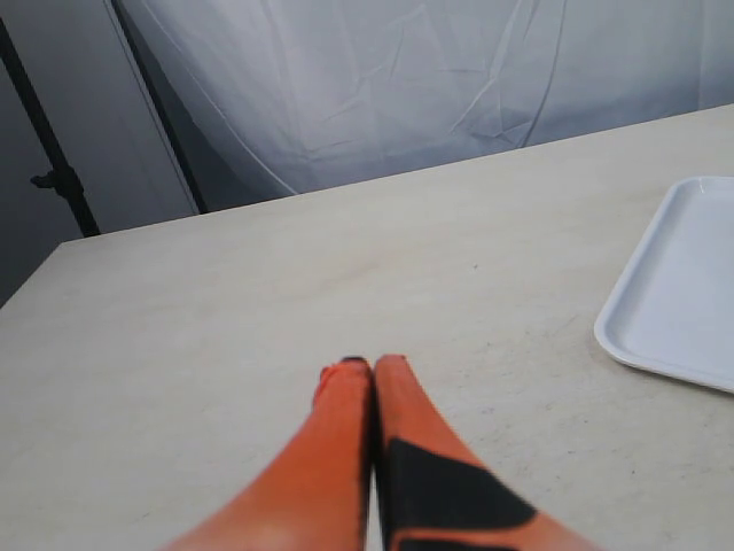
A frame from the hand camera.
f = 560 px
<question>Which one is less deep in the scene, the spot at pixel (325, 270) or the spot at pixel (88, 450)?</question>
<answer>spot at pixel (88, 450)</answer>
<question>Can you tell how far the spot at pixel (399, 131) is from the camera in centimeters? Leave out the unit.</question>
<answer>77.4</answer>
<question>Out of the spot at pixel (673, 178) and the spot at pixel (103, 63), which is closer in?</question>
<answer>spot at pixel (673, 178)</answer>
